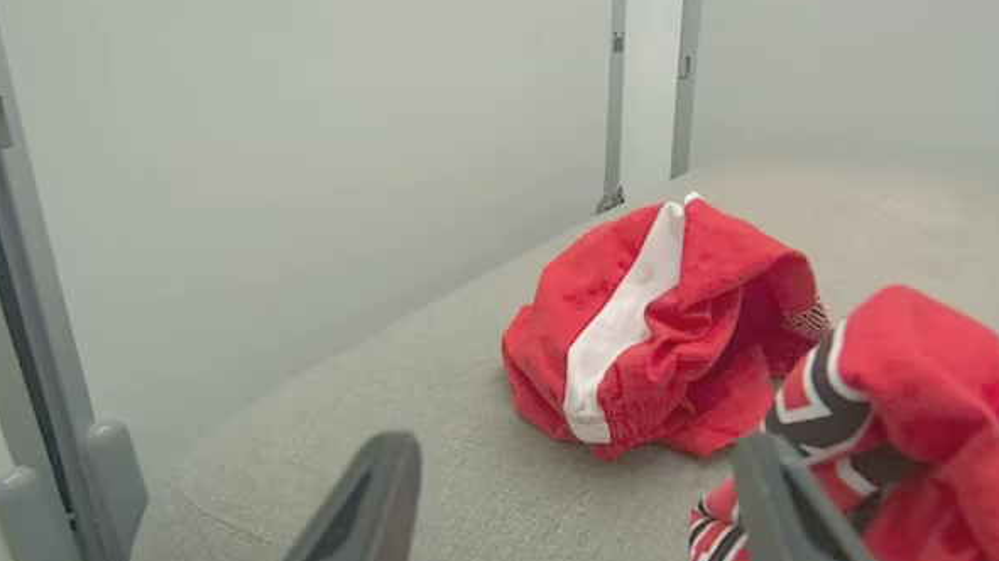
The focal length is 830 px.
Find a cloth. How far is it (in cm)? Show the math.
Position in the image: (675, 316)
Edge pixels: (592, 447), (736, 218)
Span in pixels = √((736 − 592)² + (447 − 218)²) = 271 px
Real span ≈ 12.6 cm
Distance from the camera = focal length × real span / span in pixels = 830 × 12.6 / 271 = 38.6 cm
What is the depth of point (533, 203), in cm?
130.0
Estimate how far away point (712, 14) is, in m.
1.25
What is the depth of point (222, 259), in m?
0.77
